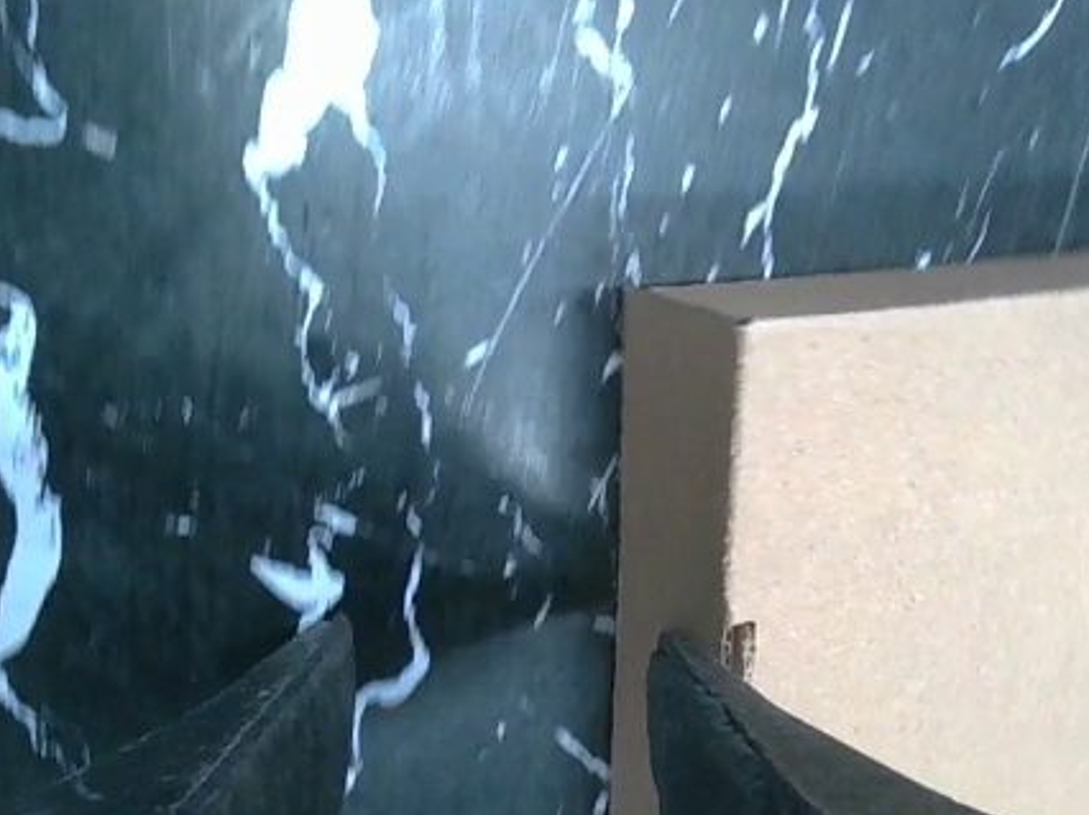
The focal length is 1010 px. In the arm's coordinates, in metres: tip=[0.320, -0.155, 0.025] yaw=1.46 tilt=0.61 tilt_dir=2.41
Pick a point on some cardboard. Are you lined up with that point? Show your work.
Cardboard: pixel (1013, 512)
Where the gripper would land if lowered vertically: (474, 624)
Error right in the picture: about 0.073 m
Error up in the picture: about 0.019 m
Picture right, in the arm's axes = (cos(yaw), sin(yaw)) = (cos(1.46), sin(1.46)) = (0.111, 0.994)
Picture up, in the arm's axes = (-sin(yaw), cos(yaw)) = (-0.994, 0.111)
Move = error right * picture right + error up * picture up = 0.073 * (0.111, 0.994) + 0.019 * (-0.994, 0.111) = (-0.011, 0.075) m
Goal = tip + move = (0.320, -0.155) + (-0.011, 0.075) = (0.309, -0.080) m
Distance to move = sqrt((-0.011)^2 + 0.075^2) = 0.076 m
Lined up (within 0.02 m)? 0.076 >= 0.02, so no
